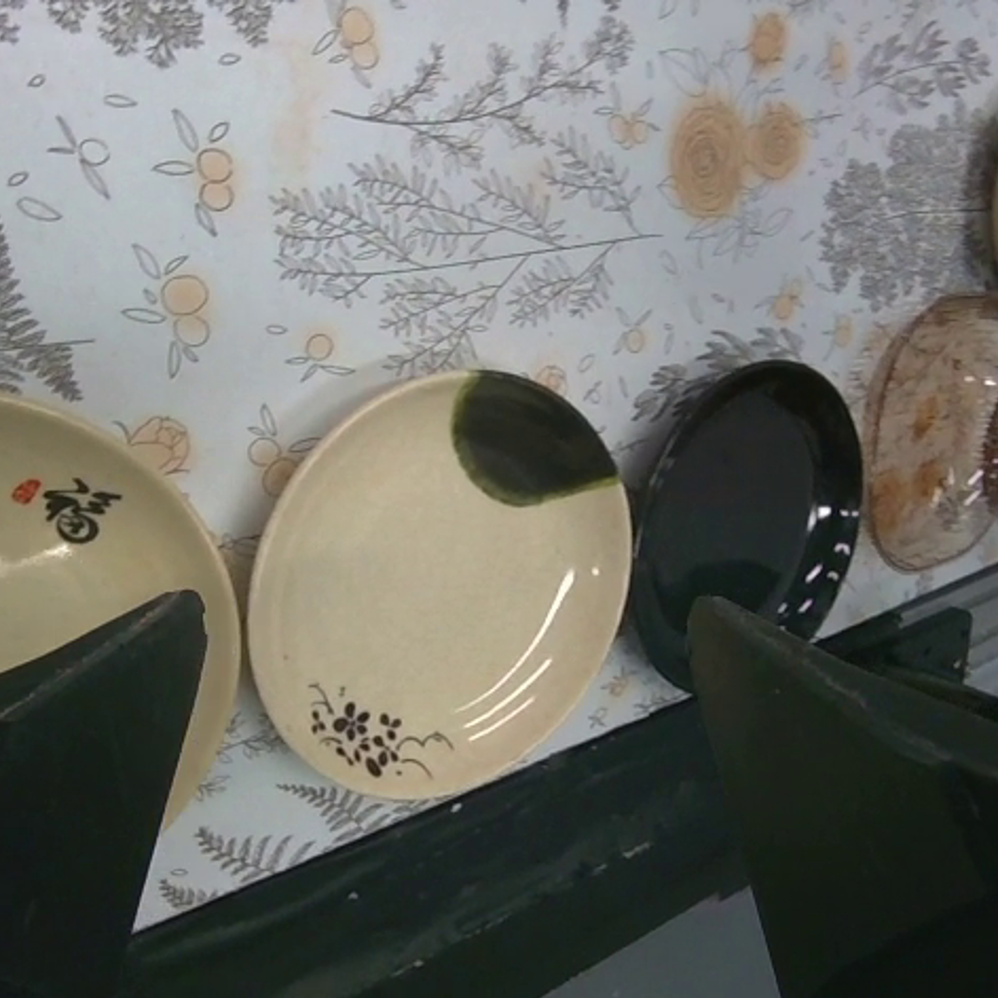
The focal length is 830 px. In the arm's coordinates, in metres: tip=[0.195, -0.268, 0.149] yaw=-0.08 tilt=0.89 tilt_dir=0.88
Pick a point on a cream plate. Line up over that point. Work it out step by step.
Cream plate: at (438, 586)
Spot straight below the gripper: (210, 510)
Offset right in the image ≈ 0.079 m
Offset up in the image ≈ -0.035 m
Image right, in the arm's axes = (cos(yaw), sin(yaw)) = (cos(-0.08), sin(-0.08)) = (0.997, -0.080)
Image up, in the arm's axes = (-sin(yaw), cos(yaw)) = (0.080, 0.997)
Move = offset right × image right + offset up × image up = 0.079 × (0.997, -0.080) + (-0.035) × (0.080, 0.997) = (0.076, -0.041) m
Target = tip + move = (0.195, -0.268) + (0.076, -0.041) = (0.271, -0.309) m
Length of the move = √(0.076² + (-0.041)²) = 0.086 m
Lined up before moving (within 0.02 m)? 0.086 ≥ 0.02, so no
